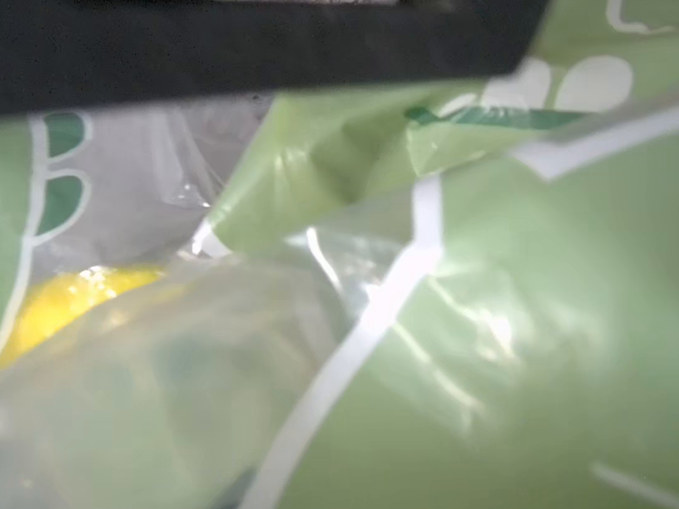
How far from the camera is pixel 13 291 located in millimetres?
176

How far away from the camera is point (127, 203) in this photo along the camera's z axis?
0.18 meters

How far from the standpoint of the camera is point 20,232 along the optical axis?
0.587ft

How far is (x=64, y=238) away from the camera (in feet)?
0.57

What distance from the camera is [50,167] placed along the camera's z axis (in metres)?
0.18
